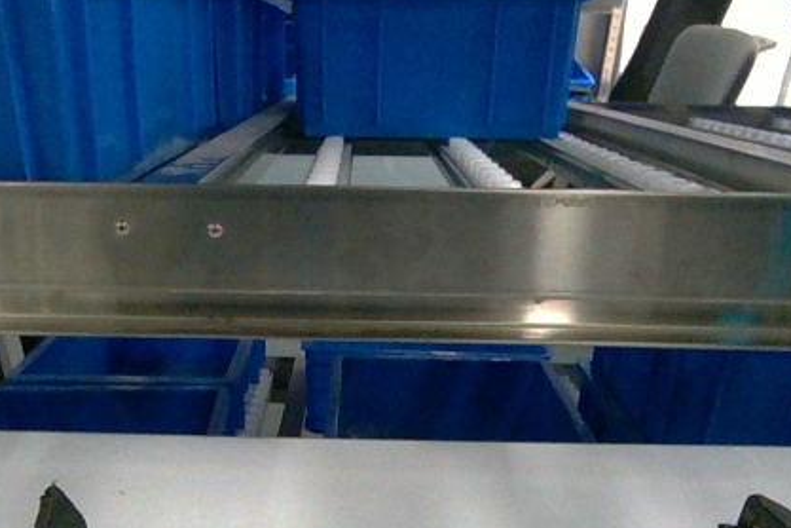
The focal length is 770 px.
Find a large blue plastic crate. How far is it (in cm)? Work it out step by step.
Location: (376, 42)
Endpoints: (300, 60), (571, 60)
Apparent size = 571 - 300 = 271 px
Physical size ≈ 32.1 cm
Depth = focal length * physical size / apparent size = 770 * 32.1 / 271 = 91.2 cm
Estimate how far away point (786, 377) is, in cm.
81.3
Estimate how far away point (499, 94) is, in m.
0.92
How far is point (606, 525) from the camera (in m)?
0.48
